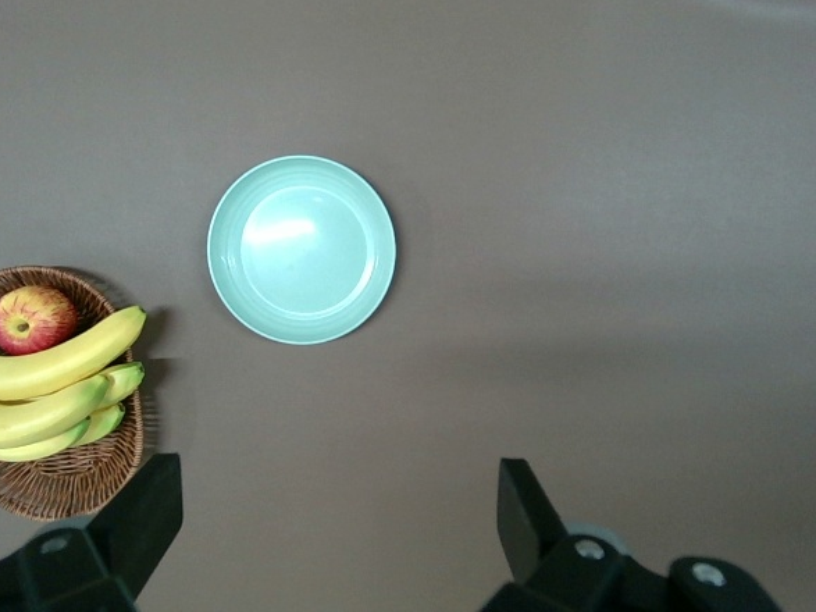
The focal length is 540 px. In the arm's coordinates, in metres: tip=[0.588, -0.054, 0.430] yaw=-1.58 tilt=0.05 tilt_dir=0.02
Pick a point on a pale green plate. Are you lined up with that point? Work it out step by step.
Pale green plate: pixel (303, 252)
Going straight down, the gripper lands at: (368, 326)
Offset right in the image ≈ -0.068 m
Offset up in the image ≈ 0.082 m
Image right, in the arm's axes = (cos(yaw), sin(yaw)) = (cos(-1.58), sin(-1.58)) = (-0.009, -1.000)
Image up, in the arm's axes = (-sin(yaw), cos(yaw)) = (1.000, -0.009)
Move = offset right × image right + offset up × image up = -0.068 × (-0.009, -1.000) + 0.082 × (1.000, -0.009) = (0.083, 0.067) m
Goal = tip + move = (0.588, -0.054) + (0.083, 0.067) = (0.671, 0.013) m
Length of the move = √(0.083² + 0.067²) = 0.107 m
Lined up (within 0.02 m)? 0.107 ≥ 0.02, so no
